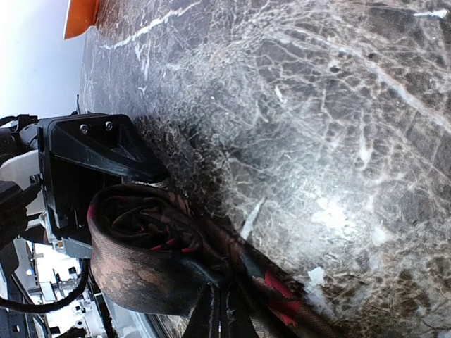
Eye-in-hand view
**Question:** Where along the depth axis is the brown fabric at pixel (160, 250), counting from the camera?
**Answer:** 8.9 centimetres.

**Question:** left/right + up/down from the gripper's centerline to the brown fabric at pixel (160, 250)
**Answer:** Left by 2.3 centimetres, up by 2.0 centimetres.

